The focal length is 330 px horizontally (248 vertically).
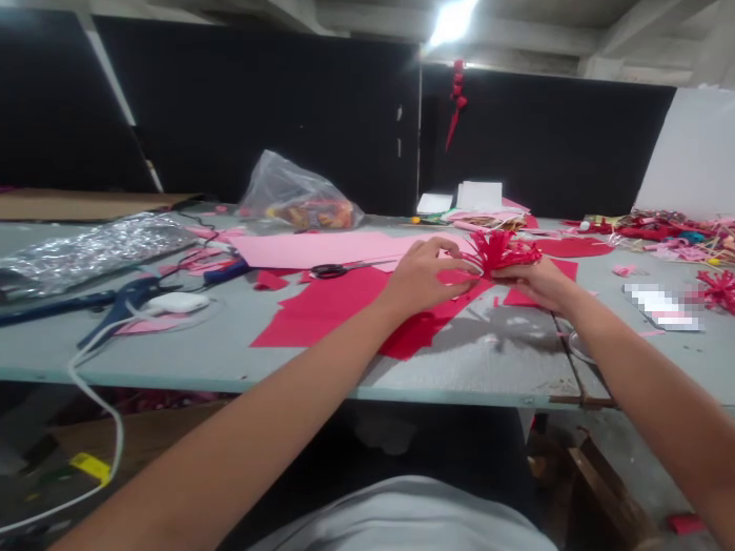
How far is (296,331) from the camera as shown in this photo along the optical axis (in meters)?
0.506

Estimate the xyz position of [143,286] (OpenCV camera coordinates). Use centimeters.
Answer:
(-30.7, 1.6, 62.9)

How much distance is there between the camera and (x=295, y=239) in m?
0.822

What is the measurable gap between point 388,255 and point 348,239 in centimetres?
14.0

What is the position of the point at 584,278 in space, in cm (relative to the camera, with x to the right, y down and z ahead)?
(43.9, 1.6, 59.4)

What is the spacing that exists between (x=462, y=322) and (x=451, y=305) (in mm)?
60

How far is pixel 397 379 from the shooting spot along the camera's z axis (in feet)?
1.261

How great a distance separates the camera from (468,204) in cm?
104.4

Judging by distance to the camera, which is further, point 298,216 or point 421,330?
point 298,216

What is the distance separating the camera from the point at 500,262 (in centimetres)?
43.0

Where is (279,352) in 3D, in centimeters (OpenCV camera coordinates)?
(-9.4, 11.8, 46.1)

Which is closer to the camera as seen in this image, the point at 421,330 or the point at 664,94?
the point at 421,330

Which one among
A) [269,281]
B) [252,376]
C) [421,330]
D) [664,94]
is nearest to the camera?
[252,376]

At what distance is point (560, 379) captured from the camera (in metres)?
0.343

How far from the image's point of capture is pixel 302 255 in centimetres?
72.7

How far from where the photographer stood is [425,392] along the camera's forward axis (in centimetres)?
36.6

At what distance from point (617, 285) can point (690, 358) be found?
0.243m

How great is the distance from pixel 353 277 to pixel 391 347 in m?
0.250

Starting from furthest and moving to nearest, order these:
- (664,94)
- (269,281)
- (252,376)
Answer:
(664,94) → (269,281) → (252,376)

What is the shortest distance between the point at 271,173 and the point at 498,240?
0.669 metres

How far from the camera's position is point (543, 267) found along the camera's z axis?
0.398m

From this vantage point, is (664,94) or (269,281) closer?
(269,281)

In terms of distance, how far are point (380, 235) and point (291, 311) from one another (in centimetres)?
41.1
